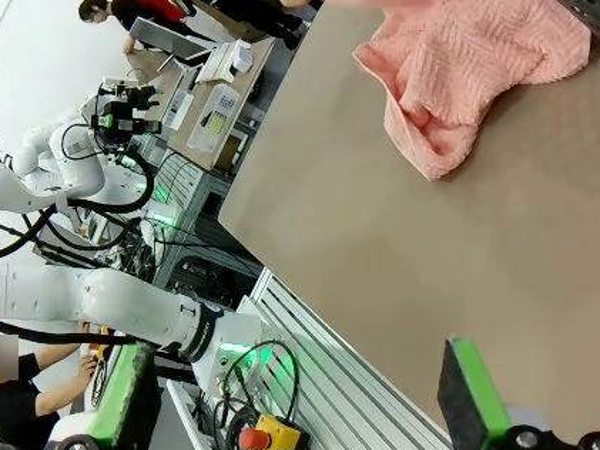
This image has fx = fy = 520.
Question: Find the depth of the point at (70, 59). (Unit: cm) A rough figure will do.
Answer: 373 cm

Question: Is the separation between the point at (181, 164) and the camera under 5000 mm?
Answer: Yep

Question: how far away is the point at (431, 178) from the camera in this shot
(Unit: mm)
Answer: 572 mm

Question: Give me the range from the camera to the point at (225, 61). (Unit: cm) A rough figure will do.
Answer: 229 cm

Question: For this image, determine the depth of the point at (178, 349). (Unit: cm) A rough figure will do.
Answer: 102 cm

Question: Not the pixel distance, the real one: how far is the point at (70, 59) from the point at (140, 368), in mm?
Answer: 4249 mm

